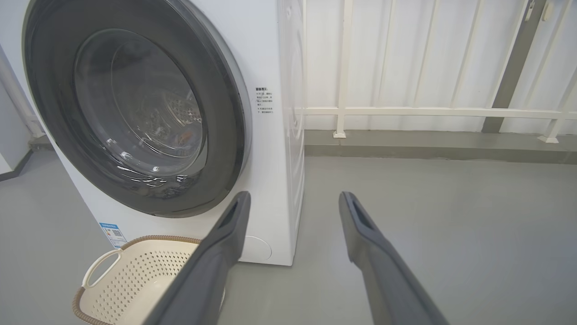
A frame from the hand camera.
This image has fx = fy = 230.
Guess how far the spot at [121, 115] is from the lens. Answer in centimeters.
47.7 cm.
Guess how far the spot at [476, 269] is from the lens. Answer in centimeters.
56.1 cm.
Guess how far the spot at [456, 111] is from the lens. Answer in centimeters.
109.1 cm.
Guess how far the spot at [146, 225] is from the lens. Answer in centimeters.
58.0 cm.
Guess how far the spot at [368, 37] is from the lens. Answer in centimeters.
101.5 cm.
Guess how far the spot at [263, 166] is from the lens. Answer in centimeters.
43.8 cm.
